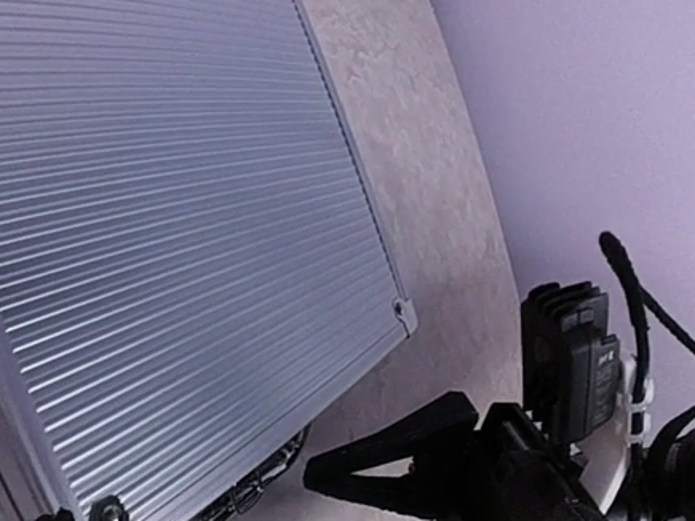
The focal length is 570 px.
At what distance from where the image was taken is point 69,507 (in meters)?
0.11

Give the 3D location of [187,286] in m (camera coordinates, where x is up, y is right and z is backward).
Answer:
(-0.008, -0.047, -0.162)

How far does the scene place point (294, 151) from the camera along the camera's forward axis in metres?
0.23

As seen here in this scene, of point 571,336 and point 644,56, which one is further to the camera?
point 644,56

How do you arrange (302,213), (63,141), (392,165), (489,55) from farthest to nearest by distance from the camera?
1. (489,55)
2. (392,165)
3. (302,213)
4. (63,141)

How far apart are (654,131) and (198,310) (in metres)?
0.70

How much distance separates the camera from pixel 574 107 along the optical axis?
71.8 centimetres

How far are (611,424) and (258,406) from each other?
127 mm

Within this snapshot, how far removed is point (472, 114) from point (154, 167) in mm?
704

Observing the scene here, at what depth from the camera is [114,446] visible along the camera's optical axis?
126mm

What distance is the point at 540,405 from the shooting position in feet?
0.62

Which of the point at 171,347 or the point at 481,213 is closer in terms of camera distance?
the point at 171,347

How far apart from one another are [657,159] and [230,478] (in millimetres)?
701

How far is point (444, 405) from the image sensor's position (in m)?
0.24

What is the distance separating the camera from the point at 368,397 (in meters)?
0.34

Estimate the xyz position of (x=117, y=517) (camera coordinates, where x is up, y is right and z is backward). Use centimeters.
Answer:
(-6.3, -5.6, -12.1)

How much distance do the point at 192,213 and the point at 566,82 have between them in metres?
0.69

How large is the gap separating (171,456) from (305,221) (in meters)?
0.11

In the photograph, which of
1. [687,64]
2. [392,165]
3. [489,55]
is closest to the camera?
[392,165]

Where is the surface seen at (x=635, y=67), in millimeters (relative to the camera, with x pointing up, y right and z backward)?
(259, 392, -668)

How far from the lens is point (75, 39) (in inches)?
5.74

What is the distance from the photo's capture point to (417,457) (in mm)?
235

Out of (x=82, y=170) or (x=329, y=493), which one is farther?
(x=329, y=493)
